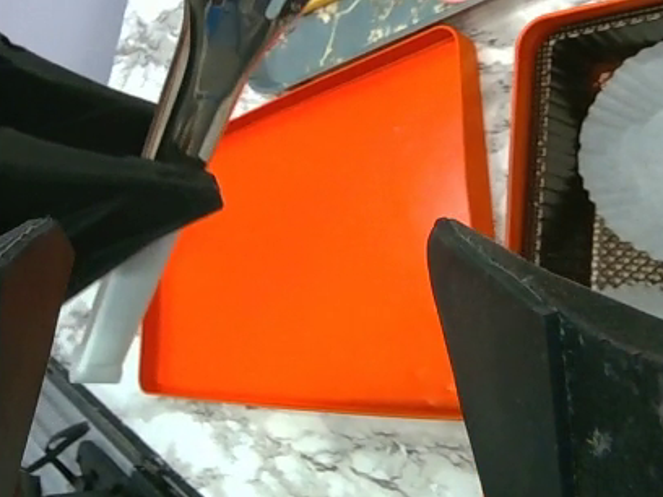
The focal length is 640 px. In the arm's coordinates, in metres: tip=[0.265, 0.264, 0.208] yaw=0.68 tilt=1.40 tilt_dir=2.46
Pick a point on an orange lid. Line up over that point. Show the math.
Orange lid: at (296, 302)
Going straight down, the gripper lands at: (614, 321)
Offset right in the picture ≈ -0.193 m
Offset up in the picture ≈ 0.041 m
Picture right, in the arm's axes = (cos(yaw), sin(yaw)) = (cos(0.68), sin(0.68)) = (0.778, 0.629)
Picture up, in the arm's axes = (-sin(yaw), cos(yaw)) = (-0.629, 0.778)
Move = offset right × picture right + offset up × picture up = -0.193 × (0.778, 0.629) + 0.041 × (-0.629, 0.778) = (-0.176, -0.089) m
Goal = tip + move = (0.265, 0.264) + (-0.176, -0.089) = (0.089, 0.175) m
Distance to move = √((-0.176)² + (-0.089)²) = 0.197 m
Lined up before the move (within 0.02 m)? 0.197 ≥ 0.02, so no
